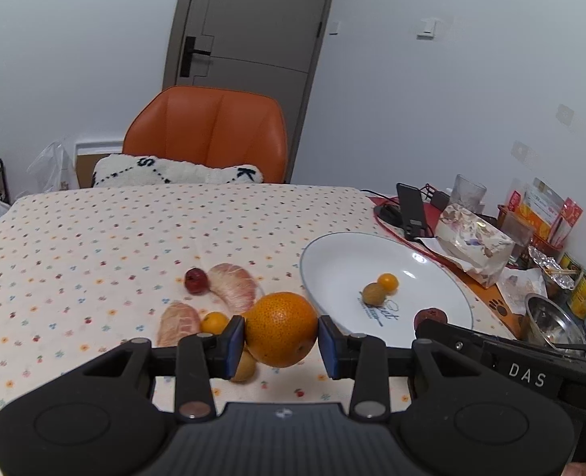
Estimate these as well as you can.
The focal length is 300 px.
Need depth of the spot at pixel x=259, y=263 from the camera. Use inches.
Approximately 13.9 in.
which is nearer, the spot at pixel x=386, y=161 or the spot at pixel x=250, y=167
The spot at pixel x=250, y=167.
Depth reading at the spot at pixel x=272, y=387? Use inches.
Approximately 8.4 in.
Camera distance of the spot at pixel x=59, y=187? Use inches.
Approximately 44.8 in.
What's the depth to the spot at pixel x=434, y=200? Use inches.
Approximately 29.7 in.
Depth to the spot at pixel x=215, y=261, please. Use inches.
Approximately 13.4 in.
